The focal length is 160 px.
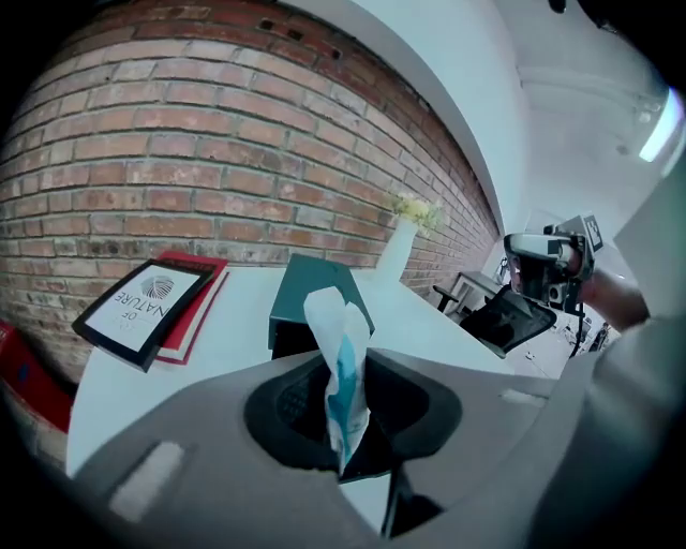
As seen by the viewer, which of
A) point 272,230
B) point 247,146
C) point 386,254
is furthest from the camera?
point 386,254

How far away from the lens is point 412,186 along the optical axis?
0.578 metres

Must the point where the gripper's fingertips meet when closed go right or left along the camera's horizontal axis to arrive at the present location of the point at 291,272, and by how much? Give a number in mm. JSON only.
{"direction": "left", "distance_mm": 114}

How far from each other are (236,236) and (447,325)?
641 mm

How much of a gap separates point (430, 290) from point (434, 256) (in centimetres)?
34.9

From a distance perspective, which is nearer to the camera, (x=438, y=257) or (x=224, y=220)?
(x=224, y=220)

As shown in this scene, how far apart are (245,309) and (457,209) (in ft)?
3.812

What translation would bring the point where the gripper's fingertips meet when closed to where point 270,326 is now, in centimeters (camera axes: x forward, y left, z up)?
(8.5, 10.6, -1.9)

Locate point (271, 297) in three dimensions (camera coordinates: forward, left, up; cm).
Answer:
(33.2, 16.0, -5.7)

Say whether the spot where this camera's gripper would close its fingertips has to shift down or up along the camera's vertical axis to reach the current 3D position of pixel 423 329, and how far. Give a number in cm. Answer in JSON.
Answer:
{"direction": "down", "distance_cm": 10.0}

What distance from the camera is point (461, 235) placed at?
1.073 m

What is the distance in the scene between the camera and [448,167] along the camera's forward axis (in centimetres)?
64.0

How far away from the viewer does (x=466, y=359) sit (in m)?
0.309

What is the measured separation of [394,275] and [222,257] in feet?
1.698

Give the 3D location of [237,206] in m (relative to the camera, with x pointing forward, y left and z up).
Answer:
(0.323, 0.252, 0.152)

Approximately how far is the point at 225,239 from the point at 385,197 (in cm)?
51.3

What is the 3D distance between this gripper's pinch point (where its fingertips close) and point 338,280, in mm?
237

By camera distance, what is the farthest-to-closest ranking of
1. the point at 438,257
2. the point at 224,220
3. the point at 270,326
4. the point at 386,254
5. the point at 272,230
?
the point at 438,257 > the point at 386,254 > the point at 272,230 > the point at 224,220 > the point at 270,326

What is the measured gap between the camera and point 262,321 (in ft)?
0.868

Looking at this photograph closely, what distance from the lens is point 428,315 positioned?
0.459 metres

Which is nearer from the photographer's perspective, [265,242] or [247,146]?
[247,146]

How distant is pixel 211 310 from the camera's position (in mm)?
236

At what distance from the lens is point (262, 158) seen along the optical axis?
0.301 meters

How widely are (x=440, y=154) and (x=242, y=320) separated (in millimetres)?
916

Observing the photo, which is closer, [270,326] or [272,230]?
[270,326]

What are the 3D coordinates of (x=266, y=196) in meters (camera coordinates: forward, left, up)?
(0.349, 0.190, 0.180)

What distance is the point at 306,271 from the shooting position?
1.097 feet
